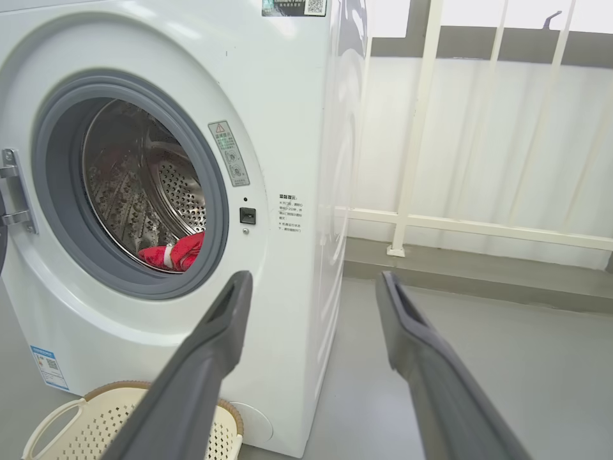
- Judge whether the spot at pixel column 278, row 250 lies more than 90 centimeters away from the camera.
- no
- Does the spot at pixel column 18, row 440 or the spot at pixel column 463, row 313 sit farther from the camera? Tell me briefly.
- The spot at pixel column 463, row 313, by depth.
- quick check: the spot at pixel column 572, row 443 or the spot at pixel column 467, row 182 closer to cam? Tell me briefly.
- The spot at pixel column 572, row 443, by the look of it.
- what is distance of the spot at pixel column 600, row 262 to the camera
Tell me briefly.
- Somewhere near 116.8 centimeters.
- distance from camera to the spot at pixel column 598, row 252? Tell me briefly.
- It's about 115.8 centimeters away.
